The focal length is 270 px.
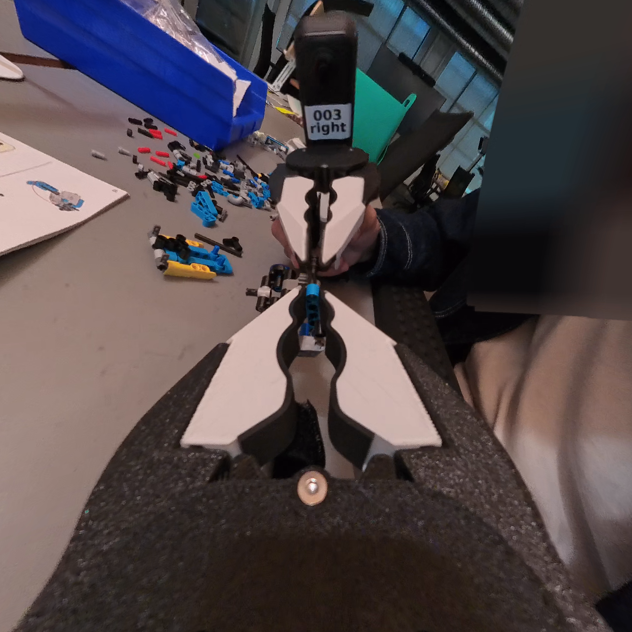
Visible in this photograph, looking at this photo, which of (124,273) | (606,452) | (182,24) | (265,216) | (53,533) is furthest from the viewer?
(182,24)

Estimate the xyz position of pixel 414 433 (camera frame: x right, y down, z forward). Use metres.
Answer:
(0.025, 0.029, 0.066)

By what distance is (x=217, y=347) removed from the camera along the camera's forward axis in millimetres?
93

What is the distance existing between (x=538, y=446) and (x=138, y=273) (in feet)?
1.31

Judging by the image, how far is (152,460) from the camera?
6.0cm

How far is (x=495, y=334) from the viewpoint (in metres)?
0.35

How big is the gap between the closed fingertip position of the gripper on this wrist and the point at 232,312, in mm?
99

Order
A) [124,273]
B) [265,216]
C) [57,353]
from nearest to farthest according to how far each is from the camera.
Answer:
[57,353], [124,273], [265,216]

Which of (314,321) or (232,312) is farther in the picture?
(232,312)

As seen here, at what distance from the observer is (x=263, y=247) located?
1.024 ft

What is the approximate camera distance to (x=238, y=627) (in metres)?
0.04

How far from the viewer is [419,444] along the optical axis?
0.208 feet

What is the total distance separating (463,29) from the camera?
4.16 meters

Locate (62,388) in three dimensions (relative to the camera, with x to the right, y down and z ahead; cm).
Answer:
(-12.6, 3.6, 13.2)

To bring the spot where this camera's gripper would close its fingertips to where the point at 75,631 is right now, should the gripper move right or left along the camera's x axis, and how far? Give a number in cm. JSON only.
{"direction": "left", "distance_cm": 3.3}

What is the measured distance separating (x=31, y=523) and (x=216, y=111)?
0.47 metres

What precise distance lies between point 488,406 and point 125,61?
0.66 meters

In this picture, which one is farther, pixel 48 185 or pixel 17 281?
pixel 48 185

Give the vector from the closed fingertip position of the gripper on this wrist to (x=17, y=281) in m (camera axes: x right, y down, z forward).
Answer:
(-0.172, -0.006, 0.000)

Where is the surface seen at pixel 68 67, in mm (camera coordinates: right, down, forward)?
(-337, -339, 362)

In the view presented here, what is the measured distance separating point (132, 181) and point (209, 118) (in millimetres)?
198

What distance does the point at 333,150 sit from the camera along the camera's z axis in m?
0.24

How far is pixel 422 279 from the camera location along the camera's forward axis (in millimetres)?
404

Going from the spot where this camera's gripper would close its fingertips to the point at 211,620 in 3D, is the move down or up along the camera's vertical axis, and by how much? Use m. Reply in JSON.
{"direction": "down", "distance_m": 0.057}

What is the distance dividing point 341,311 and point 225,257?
7.01 inches

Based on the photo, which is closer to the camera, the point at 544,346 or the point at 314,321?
the point at 314,321

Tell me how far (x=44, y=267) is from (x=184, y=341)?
95 millimetres
